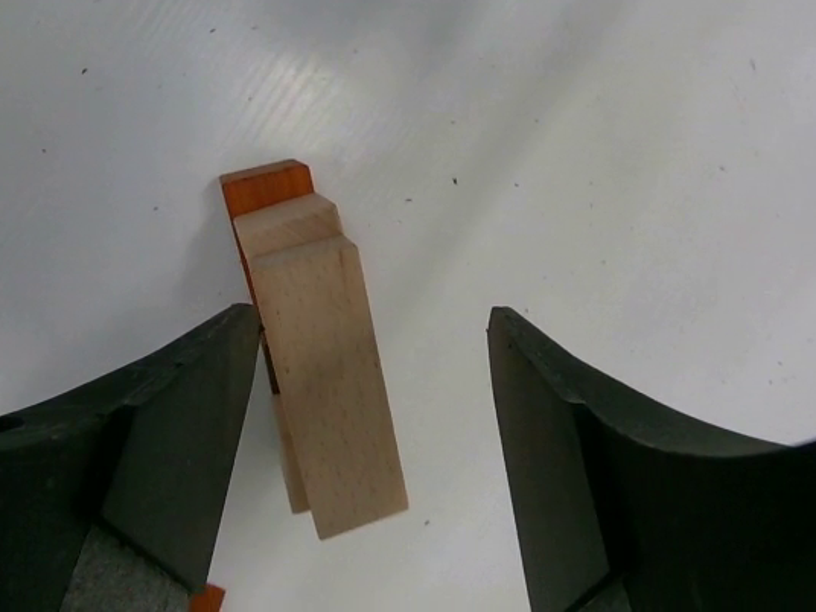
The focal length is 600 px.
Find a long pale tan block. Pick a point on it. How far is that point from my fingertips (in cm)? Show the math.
Where the fingertips would meet: pixel (370, 319), depth ≈ 14.9 cm
Long pale tan block: pixel (311, 293), depth ≈ 16.4 cm
Ahead = object depth - fingertip depth = 16.4 - 14.9 = 1.5 cm
Right of the fingertips ≈ -1.7 cm
Down from the fingertips ≈ -0.5 cm
Total distance = √(ahead² + right² + down²) = √(1.5² + (-1.7)² + (-0.5)²) = 2.3 cm
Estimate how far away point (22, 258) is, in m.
0.207
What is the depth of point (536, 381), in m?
0.099
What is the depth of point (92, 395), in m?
0.088
